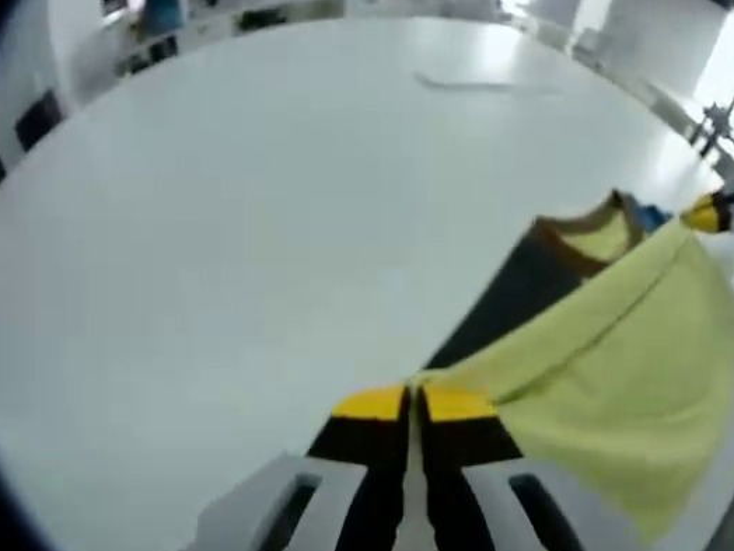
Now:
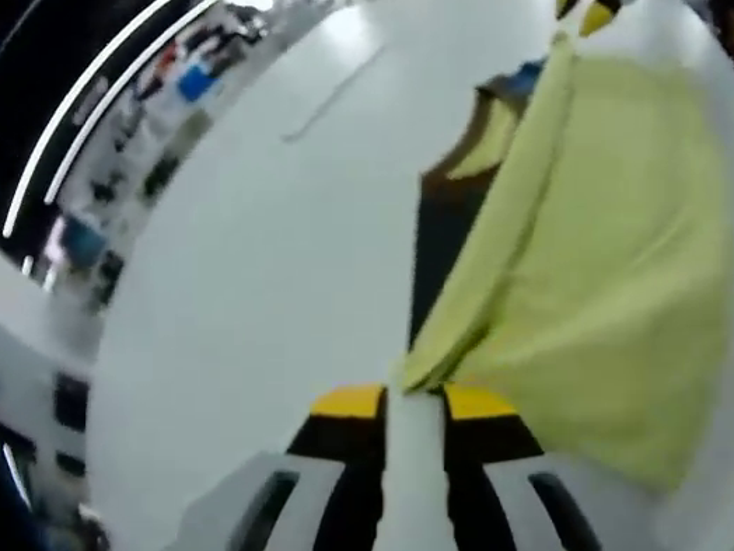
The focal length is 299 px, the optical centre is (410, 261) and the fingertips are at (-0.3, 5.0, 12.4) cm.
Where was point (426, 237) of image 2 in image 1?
[509, 274]
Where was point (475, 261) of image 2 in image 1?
[547, 333]
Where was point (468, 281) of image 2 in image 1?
[532, 345]
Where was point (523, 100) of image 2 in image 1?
[639, 231]
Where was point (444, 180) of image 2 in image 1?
[555, 235]
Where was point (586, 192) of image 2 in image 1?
[646, 342]
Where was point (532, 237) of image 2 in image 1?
[599, 345]
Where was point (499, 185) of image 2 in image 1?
[596, 283]
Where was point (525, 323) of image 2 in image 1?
[558, 410]
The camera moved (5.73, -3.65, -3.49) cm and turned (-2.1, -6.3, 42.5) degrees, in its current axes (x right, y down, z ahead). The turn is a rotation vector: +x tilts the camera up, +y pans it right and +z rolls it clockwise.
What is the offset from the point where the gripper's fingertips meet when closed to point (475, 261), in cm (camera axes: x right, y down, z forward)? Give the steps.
Same point in image 1: (547, 333)
Lens distortion: too large to triangulate
Depth ~ 17.2 cm
Right of the camera = (x - centre x) * depth / focal length = (475 - 410) * 17.2 / 299 = 3.7 cm
Down from the camera = (y - centre y) * depth / focal length = (261 - 261) * 17.2 / 299 = 0.0 cm
From the fingertips = (right, down, depth) - fingertips = (3.7, 0.0, 17.2) - (-0.3, 5.0, 12.4) = (4.0, -5.0, 4.8) cm
Between the fingers? no
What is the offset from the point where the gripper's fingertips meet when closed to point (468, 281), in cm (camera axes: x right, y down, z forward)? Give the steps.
Same point in image 1: (532, 345)
Lens distortion: too large to triangulate
Depth ~ 16.7 cm
Right of the camera = (x - centre x) * depth / focal length = (468 - 410) * 16.7 / 299 = 3.2 cm
Down from the camera = (y - centre y) * depth / focal length = (281 - 261) * 16.7 / 299 = 1.1 cm
From the fingertips = (right, down, depth) - fingertips = (3.2, 1.1, 16.7) - (-0.3, 5.0, 12.4) = (3.5, -3.9, 4.3) cm
Between the fingers? no
